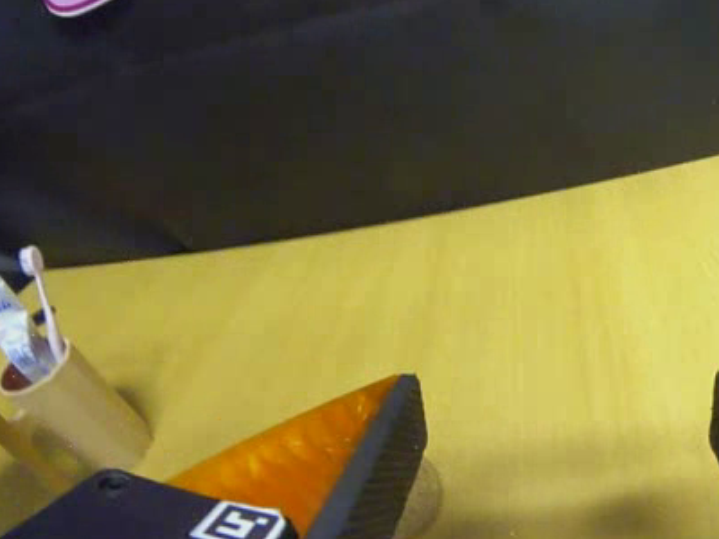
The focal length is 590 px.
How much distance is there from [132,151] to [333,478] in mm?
529

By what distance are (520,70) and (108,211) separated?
50.0 centimetres

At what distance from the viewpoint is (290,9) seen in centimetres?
41.4

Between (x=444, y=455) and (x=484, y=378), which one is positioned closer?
(x=444, y=455)

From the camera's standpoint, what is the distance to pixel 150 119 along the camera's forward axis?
52.1cm

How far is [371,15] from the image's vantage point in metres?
0.408

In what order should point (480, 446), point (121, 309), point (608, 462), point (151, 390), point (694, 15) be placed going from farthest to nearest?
point (121, 309)
point (151, 390)
point (694, 15)
point (480, 446)
point (608, 462)

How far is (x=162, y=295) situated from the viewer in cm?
61.0

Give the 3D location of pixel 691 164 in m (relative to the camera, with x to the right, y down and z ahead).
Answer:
(0.304, -0.102, 0.460)

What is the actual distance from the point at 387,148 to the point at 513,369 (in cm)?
25.8

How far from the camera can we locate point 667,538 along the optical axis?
0.706ft

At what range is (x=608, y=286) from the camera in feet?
1.246

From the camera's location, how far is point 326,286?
0.523m

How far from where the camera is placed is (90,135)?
0.550m

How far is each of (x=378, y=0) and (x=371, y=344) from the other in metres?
0.293

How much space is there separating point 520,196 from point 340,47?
0.756ft

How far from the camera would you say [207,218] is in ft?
2.038

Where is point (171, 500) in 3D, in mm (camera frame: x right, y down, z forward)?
(-38, 50, 97)

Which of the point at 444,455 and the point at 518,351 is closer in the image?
the point at 444,455

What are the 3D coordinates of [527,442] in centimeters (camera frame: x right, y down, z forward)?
(8.4, 11.3, 30.1)

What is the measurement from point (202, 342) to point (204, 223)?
0.180 m

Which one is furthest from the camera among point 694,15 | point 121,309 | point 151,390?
point 121,309

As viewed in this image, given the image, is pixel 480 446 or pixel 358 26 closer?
pixel 480 446
